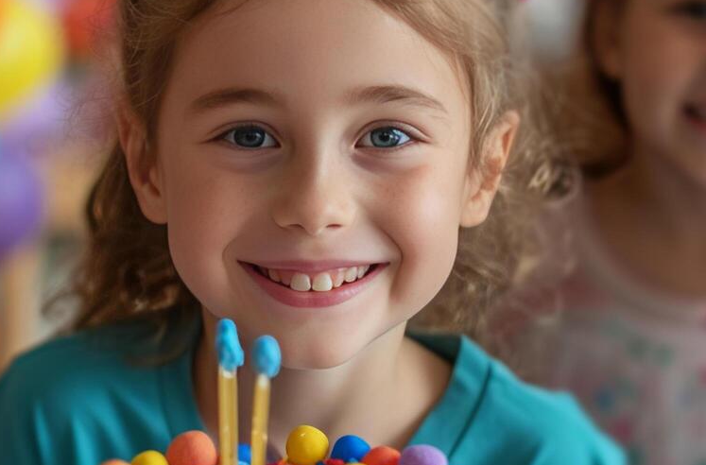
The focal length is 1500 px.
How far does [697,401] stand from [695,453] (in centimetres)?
6

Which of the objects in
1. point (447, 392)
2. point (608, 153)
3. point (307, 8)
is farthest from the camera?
point (608, 153)

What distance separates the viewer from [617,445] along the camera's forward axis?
1595 mm

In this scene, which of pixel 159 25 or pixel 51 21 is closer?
pixel 159 25

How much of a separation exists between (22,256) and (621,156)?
185 cm

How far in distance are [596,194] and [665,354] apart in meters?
0.20

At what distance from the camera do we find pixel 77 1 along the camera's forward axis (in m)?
3.60

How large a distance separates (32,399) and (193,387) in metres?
0.14

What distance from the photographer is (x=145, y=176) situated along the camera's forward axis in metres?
0.92

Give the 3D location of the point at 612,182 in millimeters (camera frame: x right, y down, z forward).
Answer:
(290, -55, 1674)

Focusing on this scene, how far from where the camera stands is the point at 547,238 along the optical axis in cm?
113

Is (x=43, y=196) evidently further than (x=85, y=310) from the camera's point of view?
Yes

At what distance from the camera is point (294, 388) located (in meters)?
0.91

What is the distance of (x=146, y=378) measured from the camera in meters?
1.01

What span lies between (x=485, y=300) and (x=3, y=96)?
174 cm

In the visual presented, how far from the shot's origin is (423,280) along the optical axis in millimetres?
843

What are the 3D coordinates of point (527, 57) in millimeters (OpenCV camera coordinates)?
(127, -127, 1087)

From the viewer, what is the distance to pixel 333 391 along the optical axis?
92cm

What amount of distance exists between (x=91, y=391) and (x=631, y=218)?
83cm

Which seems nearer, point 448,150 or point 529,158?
point 448,150

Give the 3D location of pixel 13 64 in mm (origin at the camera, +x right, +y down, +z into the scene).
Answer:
(-583, -288, 2568)

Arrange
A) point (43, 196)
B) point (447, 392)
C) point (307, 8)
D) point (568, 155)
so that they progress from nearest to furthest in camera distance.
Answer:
point (307, 8) → point (447, 392) → point (568, 155) → point (43, 196)

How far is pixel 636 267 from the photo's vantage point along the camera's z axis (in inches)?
66.3
